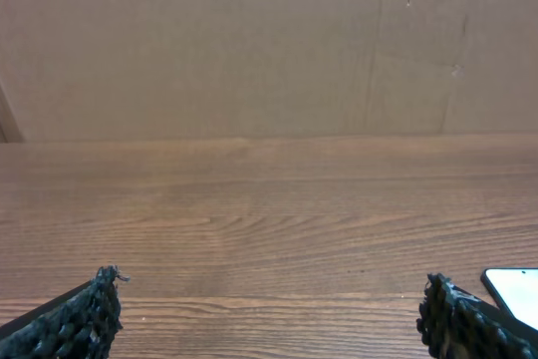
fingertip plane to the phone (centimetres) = 14
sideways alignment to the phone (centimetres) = right 24
